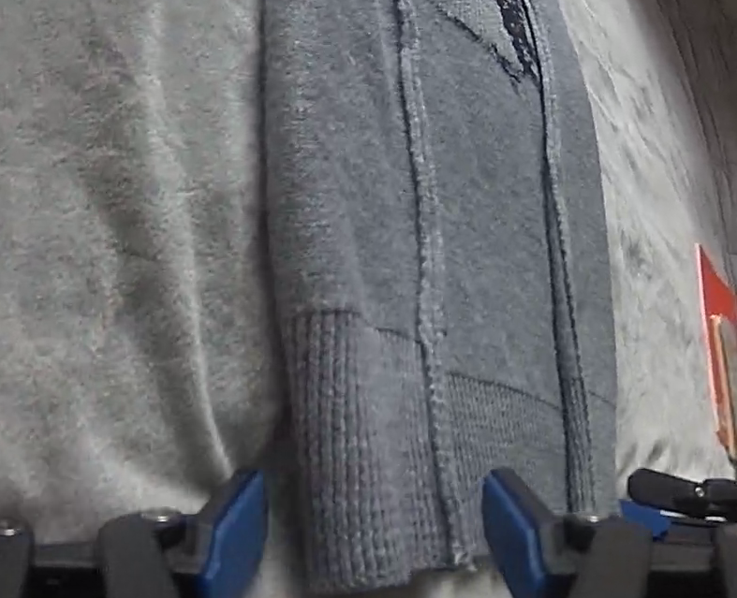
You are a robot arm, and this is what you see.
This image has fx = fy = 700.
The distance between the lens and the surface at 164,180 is 0.141 m.
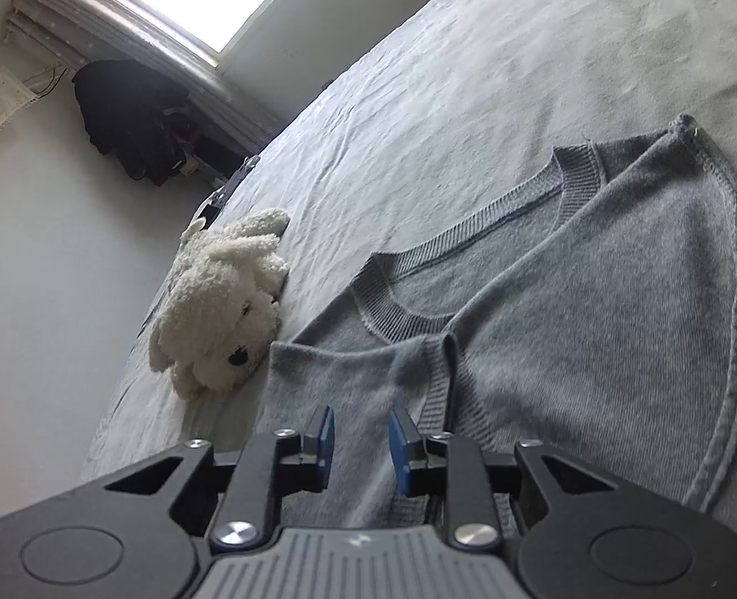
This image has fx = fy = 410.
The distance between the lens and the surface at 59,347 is 1.325 m.
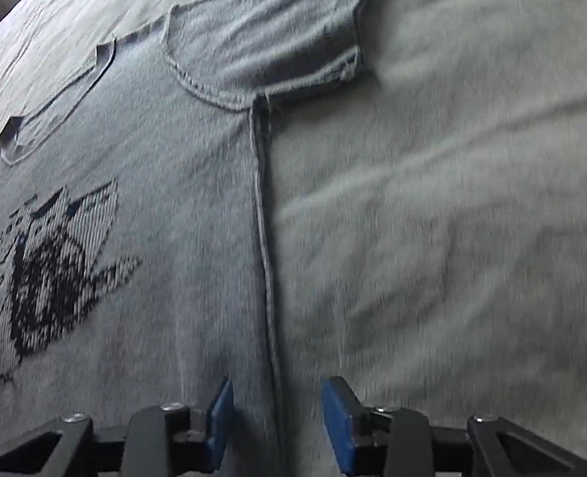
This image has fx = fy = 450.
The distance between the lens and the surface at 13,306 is 0.268 m.
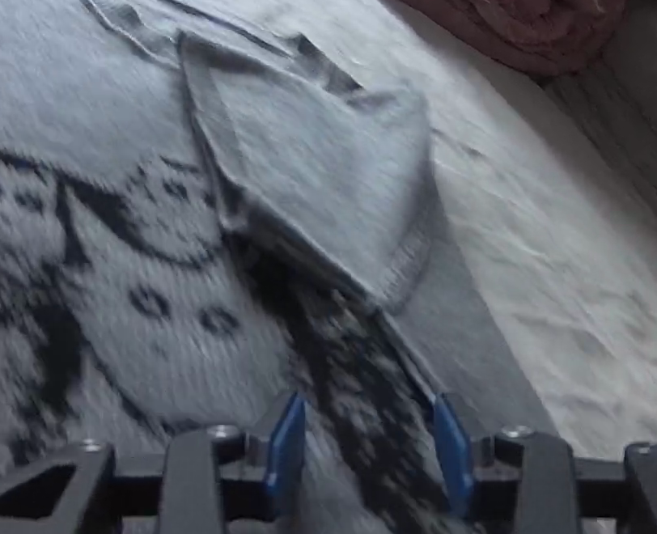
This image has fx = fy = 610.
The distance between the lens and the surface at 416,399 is 0.204 m.
